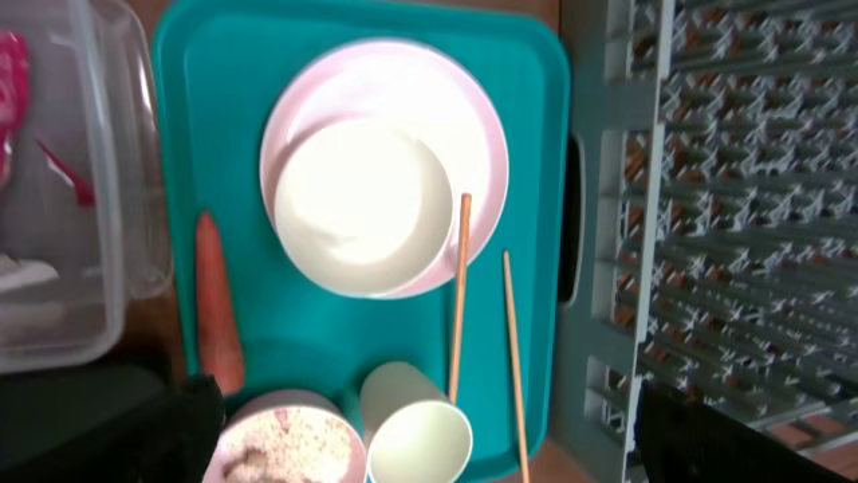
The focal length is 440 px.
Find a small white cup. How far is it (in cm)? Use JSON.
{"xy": [418, 435], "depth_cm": 33.8}
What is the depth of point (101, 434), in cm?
6.5
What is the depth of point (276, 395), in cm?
33.1
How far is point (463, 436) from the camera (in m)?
0.31
